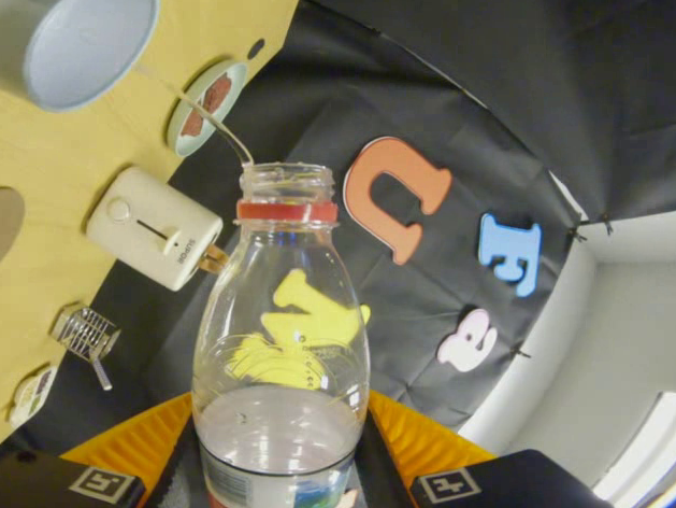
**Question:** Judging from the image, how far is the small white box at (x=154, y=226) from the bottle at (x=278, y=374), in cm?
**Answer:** About 39.5 cm

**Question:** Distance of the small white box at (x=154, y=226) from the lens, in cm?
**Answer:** About 41.3 cm

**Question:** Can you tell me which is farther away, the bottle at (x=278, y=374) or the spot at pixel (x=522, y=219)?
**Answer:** The spot at pixel (x=522, y=219)

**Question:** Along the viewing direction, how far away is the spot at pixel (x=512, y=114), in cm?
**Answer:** About 101.1 cm

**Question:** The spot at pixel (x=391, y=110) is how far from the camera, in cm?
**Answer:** About 92.9 cm

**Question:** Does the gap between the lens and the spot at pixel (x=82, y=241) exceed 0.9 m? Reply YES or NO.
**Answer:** NO

